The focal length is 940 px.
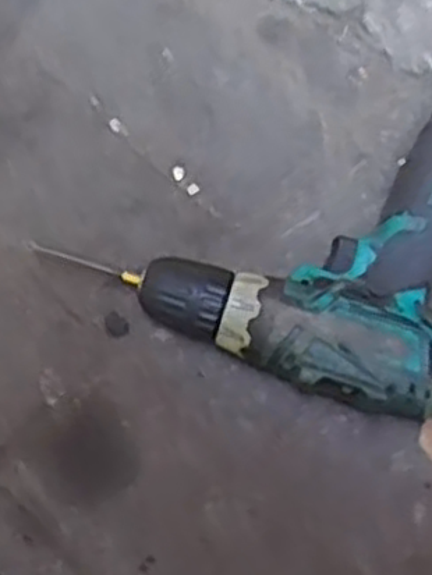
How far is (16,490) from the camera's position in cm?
50.8

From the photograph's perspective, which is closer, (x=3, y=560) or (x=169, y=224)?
(x=3, y=560)

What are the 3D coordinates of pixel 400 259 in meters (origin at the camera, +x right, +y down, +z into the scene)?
(0.100, -0.015, 0.527)

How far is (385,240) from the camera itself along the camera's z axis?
0.530 meters

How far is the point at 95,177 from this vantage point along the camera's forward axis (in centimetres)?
57.4

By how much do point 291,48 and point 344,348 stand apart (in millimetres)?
218

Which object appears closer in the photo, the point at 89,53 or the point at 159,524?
the point at 159,524

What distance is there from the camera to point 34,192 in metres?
0.569

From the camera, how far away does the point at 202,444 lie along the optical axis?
527 mm

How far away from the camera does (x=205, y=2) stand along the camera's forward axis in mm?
625

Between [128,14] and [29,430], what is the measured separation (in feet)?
0.918

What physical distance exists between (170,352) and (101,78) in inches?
7.20

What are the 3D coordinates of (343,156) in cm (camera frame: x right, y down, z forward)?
(7.8, -8.0, 59.6)

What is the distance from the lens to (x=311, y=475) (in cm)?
52.6

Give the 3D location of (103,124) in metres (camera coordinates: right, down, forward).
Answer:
(-0.070, -0.100, 0.586)

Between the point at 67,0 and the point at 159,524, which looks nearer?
the point at 159,524

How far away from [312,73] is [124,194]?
14.5cm

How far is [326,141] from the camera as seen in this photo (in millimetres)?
601

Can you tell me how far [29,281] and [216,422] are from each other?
138 millimetres

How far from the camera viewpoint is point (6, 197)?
56.8cm

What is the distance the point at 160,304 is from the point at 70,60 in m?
0.184
